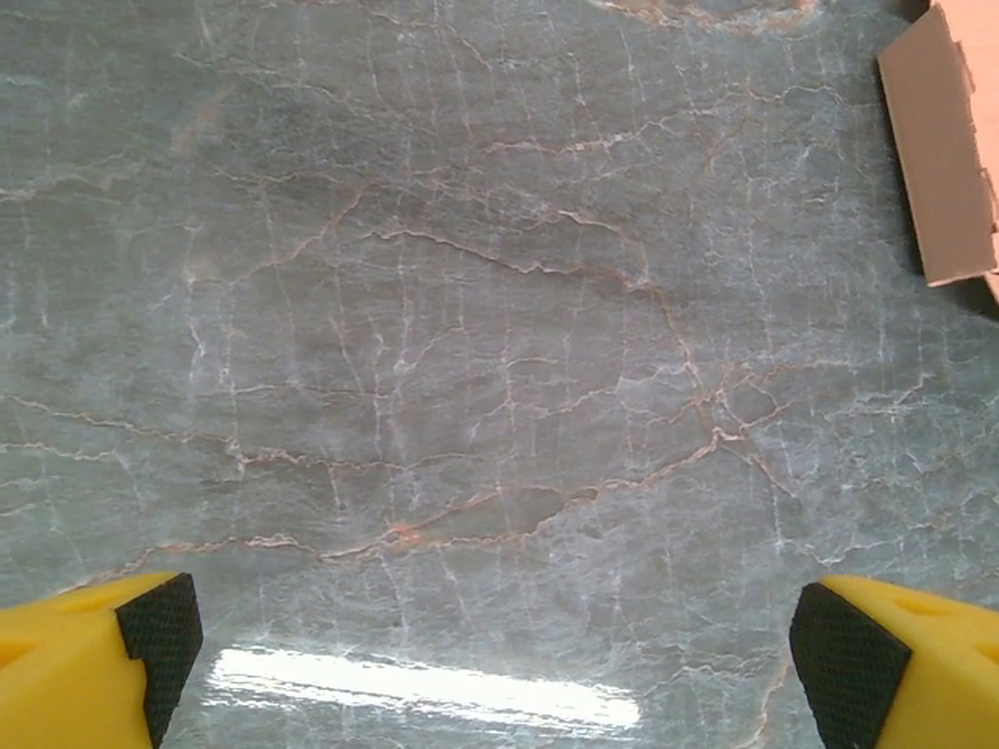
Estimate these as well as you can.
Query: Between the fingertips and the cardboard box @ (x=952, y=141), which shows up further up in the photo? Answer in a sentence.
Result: In the photo, the cardboard box @ (x=952, y=141) appears further up.
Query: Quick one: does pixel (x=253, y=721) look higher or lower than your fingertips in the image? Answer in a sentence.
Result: In the image, pixel (x=253, y=721) appears lower than the fingertips.
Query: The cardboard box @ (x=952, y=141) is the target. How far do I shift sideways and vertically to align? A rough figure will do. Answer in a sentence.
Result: The lateral and vertical move bringing the gripper in line with the cardboard box @ (x=952, y=141) is 173 millimetres to the right and 51 millimetres up.
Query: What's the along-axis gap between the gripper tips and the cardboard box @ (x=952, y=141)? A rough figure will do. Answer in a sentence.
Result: The axial distance from the jaws to the cardboard box @ (x=952, y=141) is 183 millimetres.
